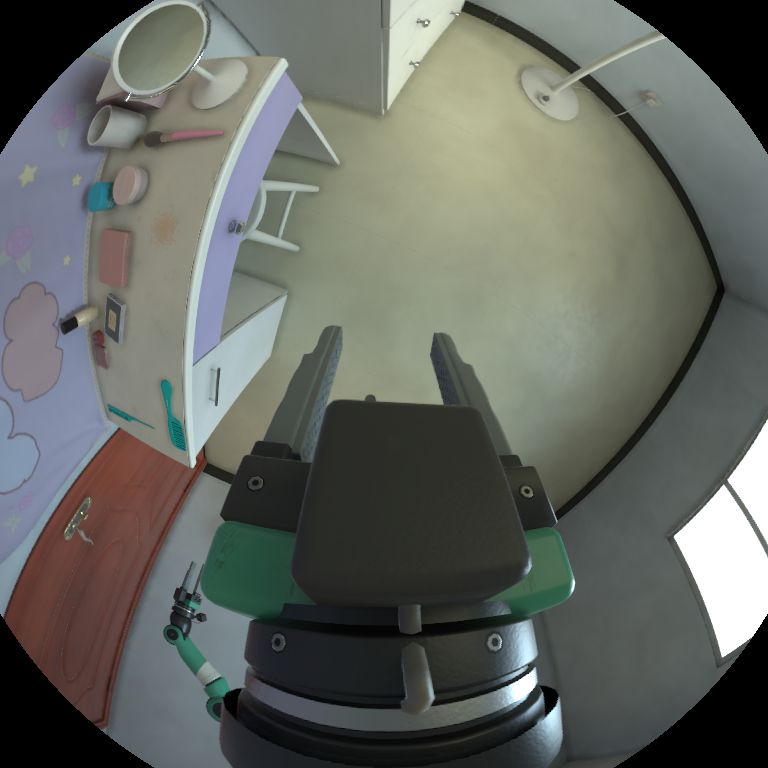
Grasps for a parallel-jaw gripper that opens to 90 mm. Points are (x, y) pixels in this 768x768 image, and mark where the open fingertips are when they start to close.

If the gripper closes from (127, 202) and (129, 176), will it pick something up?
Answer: No

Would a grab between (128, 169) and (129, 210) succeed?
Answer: Yes

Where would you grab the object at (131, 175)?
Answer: [[129, 208], [141, 161]]

